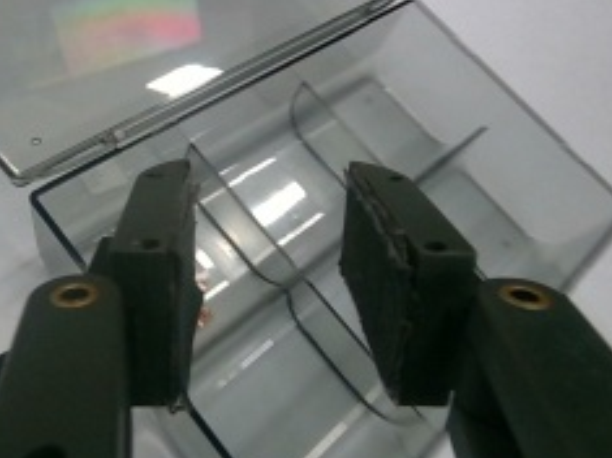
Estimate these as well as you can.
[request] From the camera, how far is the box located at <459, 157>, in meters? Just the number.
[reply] 0.267
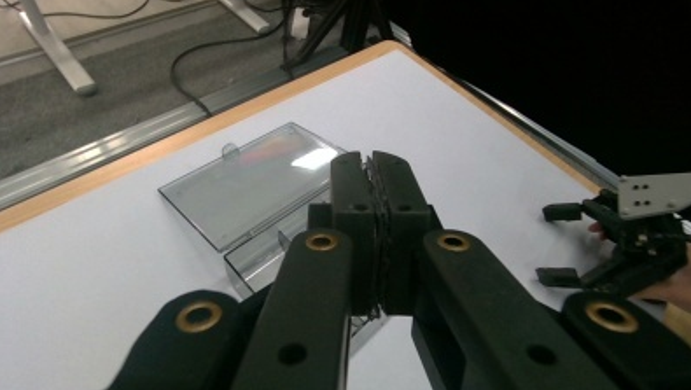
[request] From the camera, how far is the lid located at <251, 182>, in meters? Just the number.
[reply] 0.409
